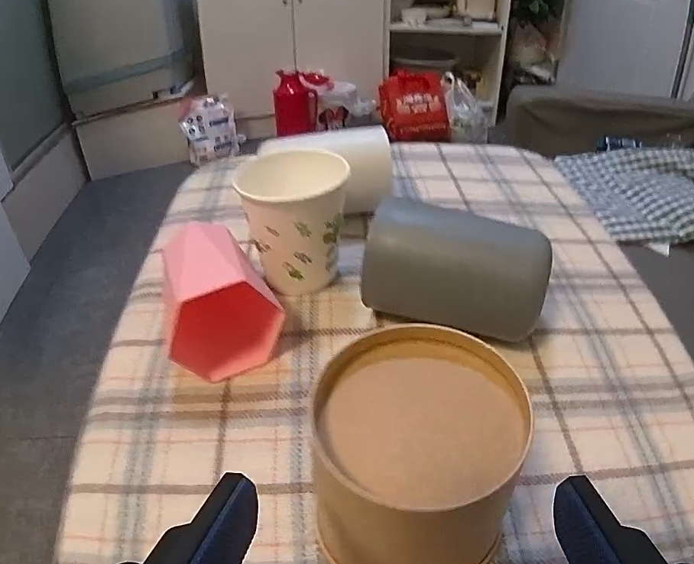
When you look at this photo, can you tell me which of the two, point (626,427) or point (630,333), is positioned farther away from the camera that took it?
Point (630,333) is more distant.
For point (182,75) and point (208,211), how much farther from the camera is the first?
Looks like 125.8 centimetres.
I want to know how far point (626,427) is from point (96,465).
My estimate is 30.4 centimetres.
